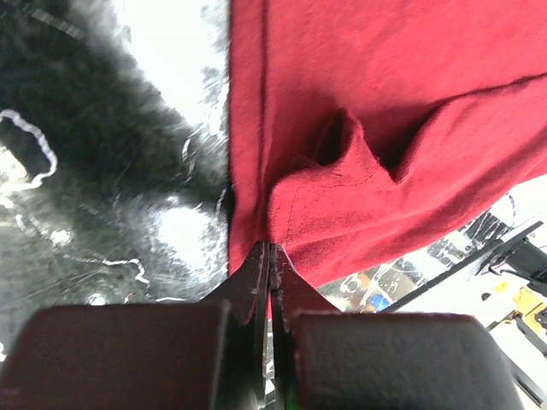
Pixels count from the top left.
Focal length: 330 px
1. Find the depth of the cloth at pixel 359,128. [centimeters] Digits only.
13.9
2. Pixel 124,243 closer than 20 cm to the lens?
Yes.
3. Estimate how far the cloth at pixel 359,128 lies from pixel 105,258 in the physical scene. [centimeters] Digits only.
11.1
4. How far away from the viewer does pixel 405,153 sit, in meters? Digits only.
0.179
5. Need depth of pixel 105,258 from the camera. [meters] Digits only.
0.121
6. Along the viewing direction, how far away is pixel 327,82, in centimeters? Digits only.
12.0
